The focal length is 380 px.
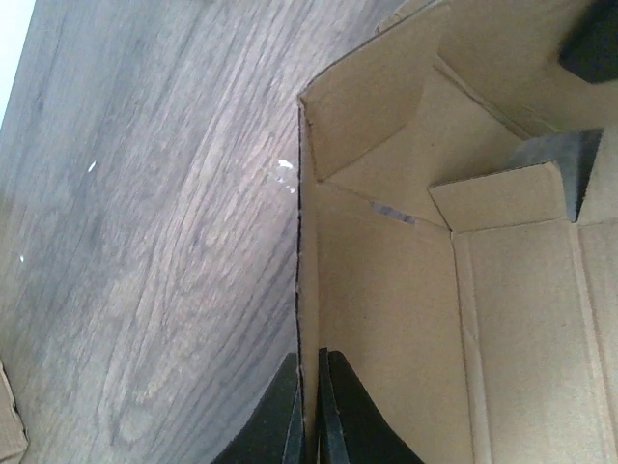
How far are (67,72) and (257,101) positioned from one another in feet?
0.924

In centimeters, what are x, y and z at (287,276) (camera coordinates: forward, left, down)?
(23.2, 1.6, 2.5)

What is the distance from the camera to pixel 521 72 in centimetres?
12.1

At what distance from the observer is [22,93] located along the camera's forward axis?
0.457 metres

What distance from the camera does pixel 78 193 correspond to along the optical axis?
1.232ft

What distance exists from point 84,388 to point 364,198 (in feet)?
1.174

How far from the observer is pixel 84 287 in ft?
1.198

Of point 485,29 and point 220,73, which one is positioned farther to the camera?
point 220,73

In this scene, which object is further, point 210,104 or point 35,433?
point 35,433

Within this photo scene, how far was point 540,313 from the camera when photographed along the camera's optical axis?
15.2cm

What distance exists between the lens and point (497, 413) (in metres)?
0.157

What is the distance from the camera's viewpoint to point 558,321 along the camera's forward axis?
0.487ft

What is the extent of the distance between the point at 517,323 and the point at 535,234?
3.8cm

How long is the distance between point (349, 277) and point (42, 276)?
419 millimetres

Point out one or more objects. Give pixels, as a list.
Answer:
- box [311, 320]

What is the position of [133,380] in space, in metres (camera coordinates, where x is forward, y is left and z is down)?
(0.317, 0.151, 0.122)

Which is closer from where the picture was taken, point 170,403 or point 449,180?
point 449,180

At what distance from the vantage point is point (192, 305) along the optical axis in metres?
0.278
